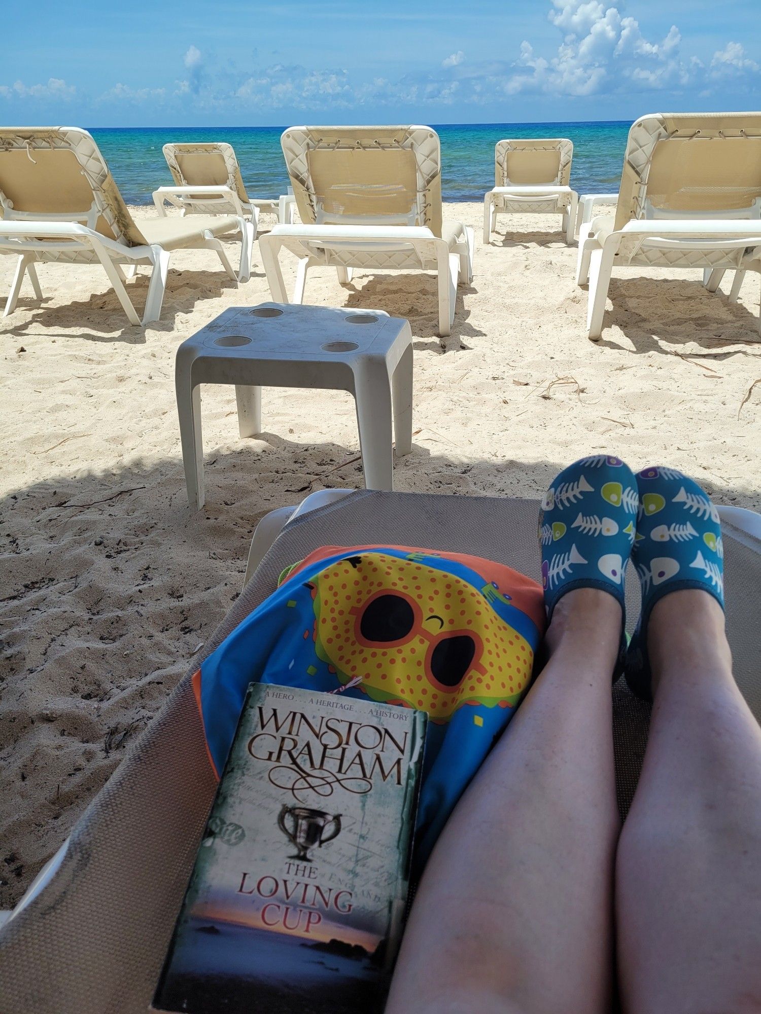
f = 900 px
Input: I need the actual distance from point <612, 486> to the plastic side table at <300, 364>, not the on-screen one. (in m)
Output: 0.640 m
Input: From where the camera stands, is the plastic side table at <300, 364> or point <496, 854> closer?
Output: Point <496, 854>
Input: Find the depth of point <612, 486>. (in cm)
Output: 112.3 cm
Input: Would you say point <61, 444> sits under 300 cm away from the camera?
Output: Yes
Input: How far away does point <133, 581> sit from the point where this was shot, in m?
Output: 1.539 m
